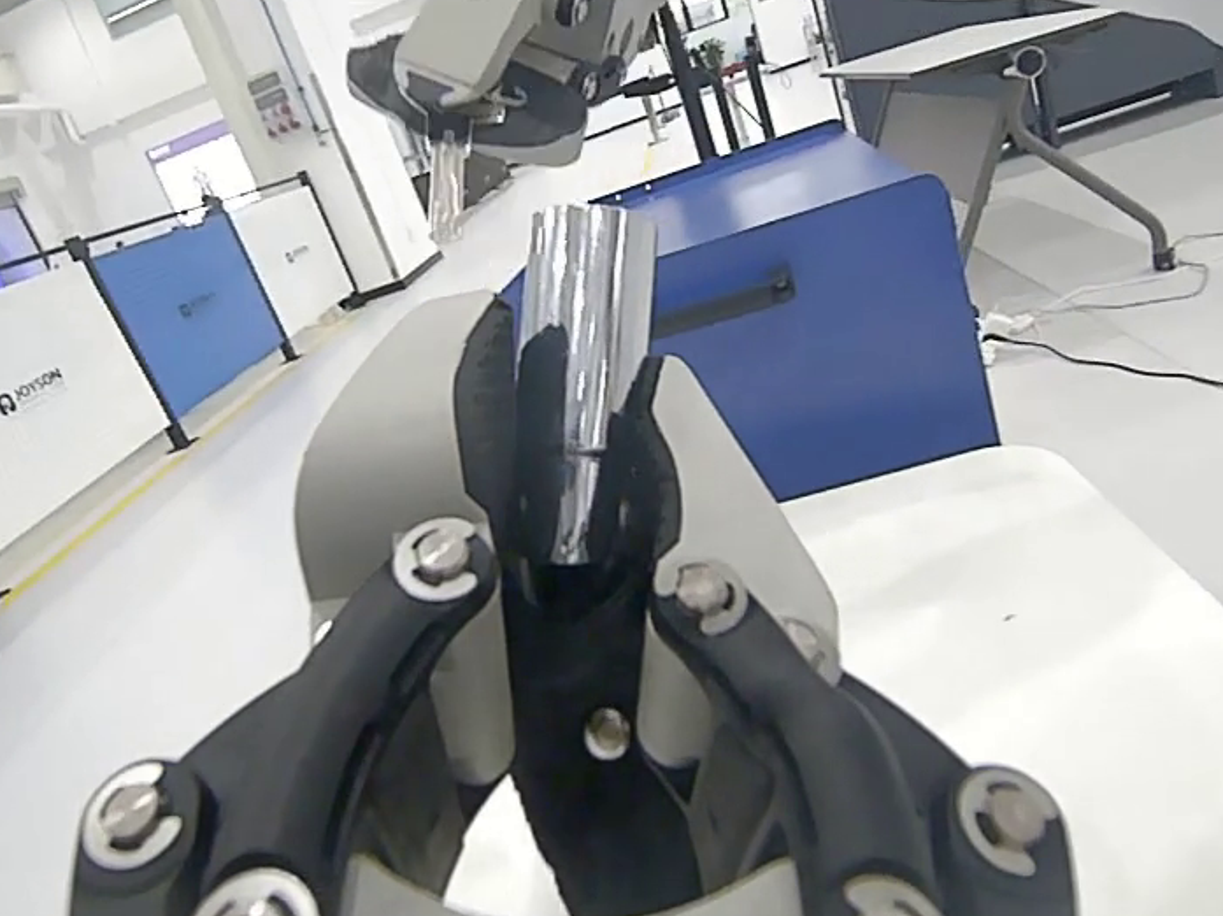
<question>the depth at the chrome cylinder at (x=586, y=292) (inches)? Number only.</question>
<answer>4.9</answer>
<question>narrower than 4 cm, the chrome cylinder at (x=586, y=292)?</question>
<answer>Yep.</answer>
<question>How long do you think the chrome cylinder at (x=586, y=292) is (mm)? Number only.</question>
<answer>52</answer>
